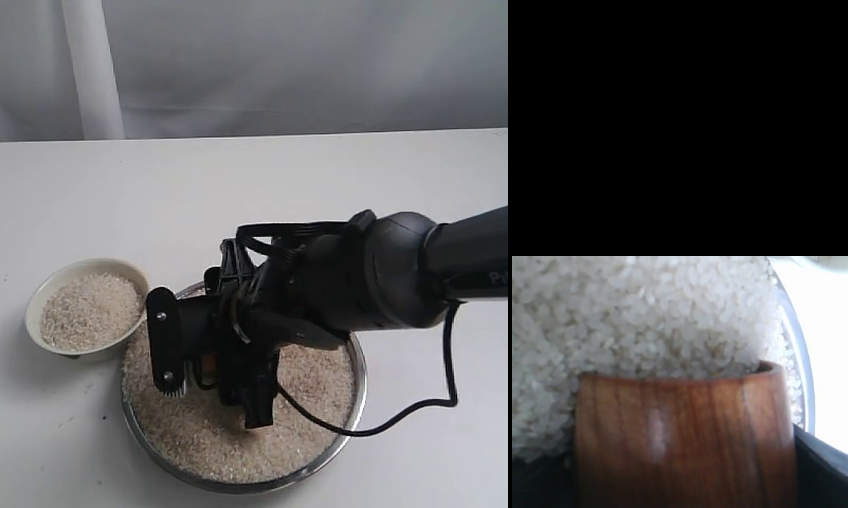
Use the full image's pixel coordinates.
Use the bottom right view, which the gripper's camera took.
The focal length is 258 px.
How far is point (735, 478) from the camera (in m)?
0.07
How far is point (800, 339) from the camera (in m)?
0.13
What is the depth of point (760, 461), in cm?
7.2
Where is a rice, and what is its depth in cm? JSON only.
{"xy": [670, 319], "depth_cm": 8.2}
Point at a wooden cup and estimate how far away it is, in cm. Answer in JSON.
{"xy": [680, 435], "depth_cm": 6.6}
